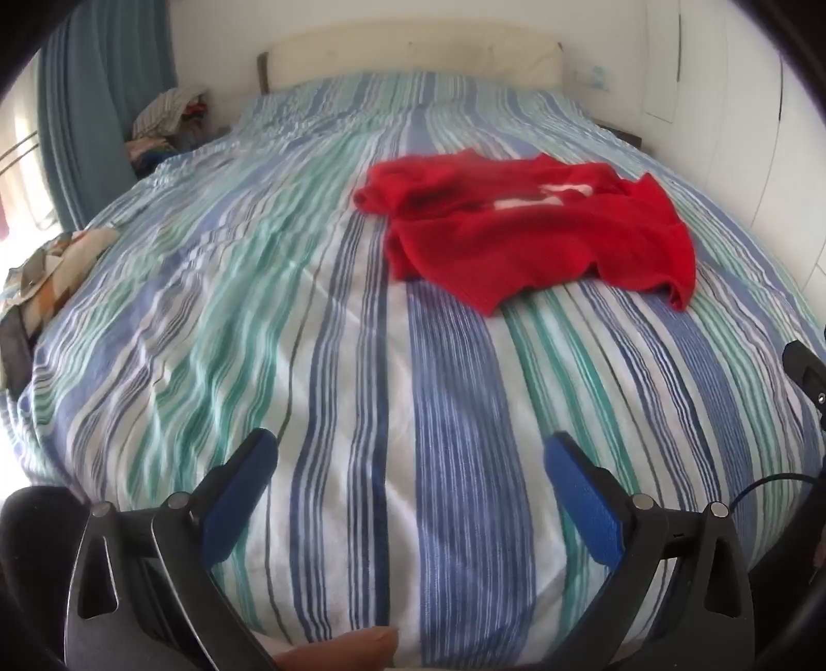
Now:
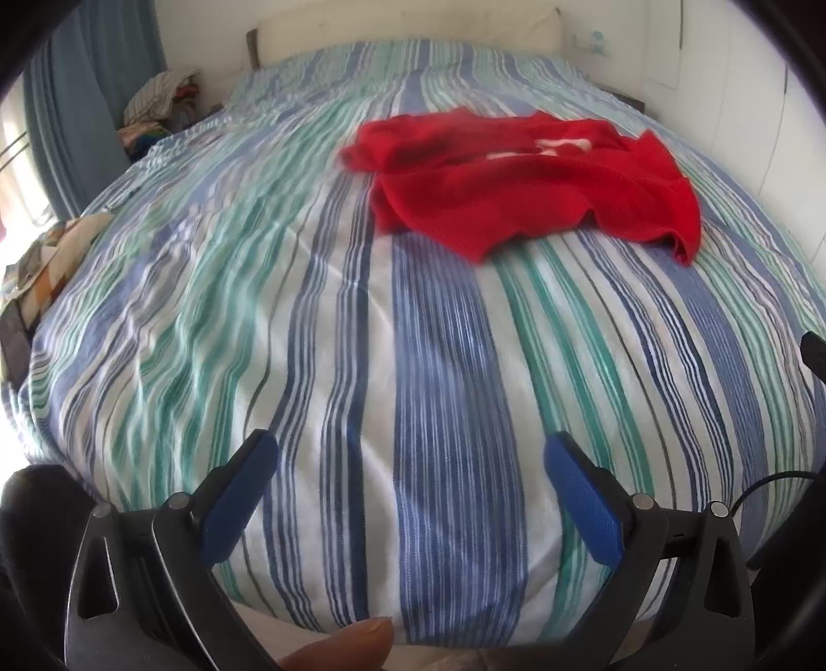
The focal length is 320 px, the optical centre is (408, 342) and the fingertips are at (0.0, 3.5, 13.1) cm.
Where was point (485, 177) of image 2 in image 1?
[495, 227]
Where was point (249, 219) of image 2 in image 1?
[264, 256]
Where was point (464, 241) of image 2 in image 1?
[476, 293]
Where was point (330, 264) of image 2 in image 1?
[347, 309]
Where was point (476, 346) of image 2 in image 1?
[489, 395]
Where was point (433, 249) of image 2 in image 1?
[446, 299]
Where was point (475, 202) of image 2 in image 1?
[486, 253]
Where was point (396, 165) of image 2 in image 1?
[408, 209]
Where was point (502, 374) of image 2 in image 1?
[512, 422]
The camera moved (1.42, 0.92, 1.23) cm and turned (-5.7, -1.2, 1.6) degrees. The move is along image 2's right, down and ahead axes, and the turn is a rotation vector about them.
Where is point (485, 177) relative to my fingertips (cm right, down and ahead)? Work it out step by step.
Same point in image 1: (495, 227)
Lens distortion: too large to triangulate
Estimated depth ≈ 22.8 cm
Right of the camera ≈ 6.2 cm
Down from the camera ≈ -13.3 cm
Offset = (right, down, depth) - fingertips = (6.2, -13.3, 22.8) - (0.0, 3.5, 13.1) = (6.2, -16.8, 9.7) cm
Between the fingers? no
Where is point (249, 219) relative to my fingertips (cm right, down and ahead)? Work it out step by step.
Same point in image 1: (264, 256)
Lens distortion: too large to triangulate
Estimated depth ≈ 25.8 cm
Right of the camera ≈ -14.9 cm
Down from the camera ≈ -11.5 cm
Offset = (right, down, depth) - fingertips = (-14.9, -11.5, 25.8) - (0.0, 3.5, 13.1) = (-14.9, -15.0, 12.7) cm
Between the fingers? no
